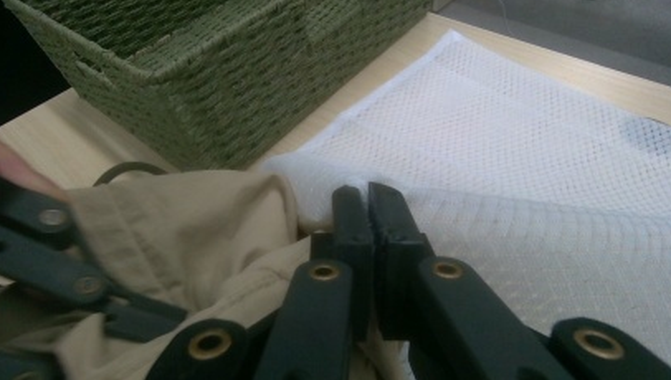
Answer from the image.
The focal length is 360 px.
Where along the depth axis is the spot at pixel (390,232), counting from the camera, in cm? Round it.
It's about 8 cm away.

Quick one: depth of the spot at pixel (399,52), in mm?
Depth: 424 mm.

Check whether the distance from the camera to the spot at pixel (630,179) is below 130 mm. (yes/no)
no

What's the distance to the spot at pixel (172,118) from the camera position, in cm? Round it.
It's roughly 26 cm from the lens.

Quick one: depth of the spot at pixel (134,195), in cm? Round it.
I'd say 15 cm.

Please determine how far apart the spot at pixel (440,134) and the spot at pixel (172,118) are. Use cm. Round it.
They're about 23 cm apart.

